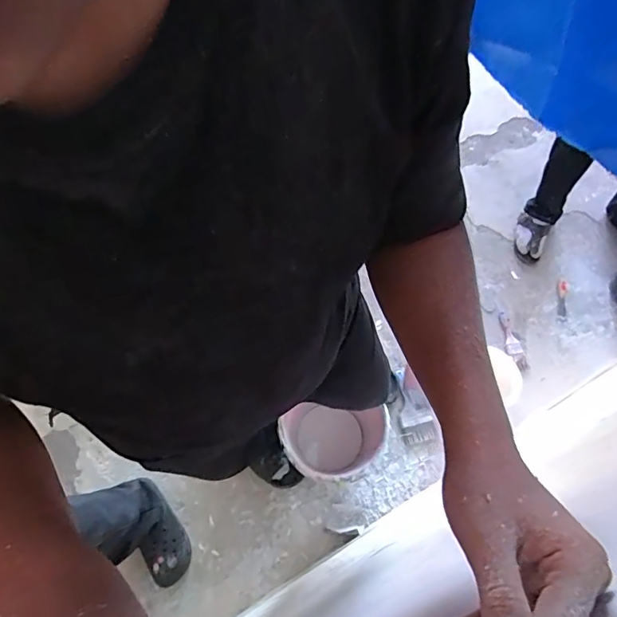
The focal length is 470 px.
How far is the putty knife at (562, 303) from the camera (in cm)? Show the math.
Edges: (562, 279), (562, 321)
Actual size across the view ≈ 13.3 cm
Apparent size = 321 - 279 = 42 px
Distance = focal length · actual size / apparent size = 470 · 13.3 / 42 = 148.8 cm
